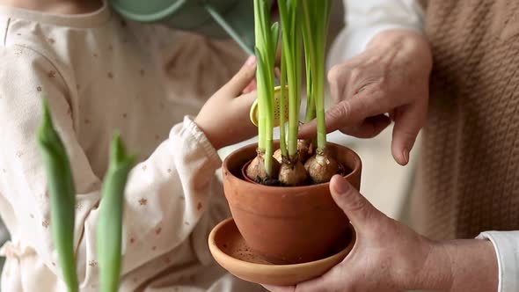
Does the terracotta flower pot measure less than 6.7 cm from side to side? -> nope
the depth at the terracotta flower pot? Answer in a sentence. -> It's 75 cm away.
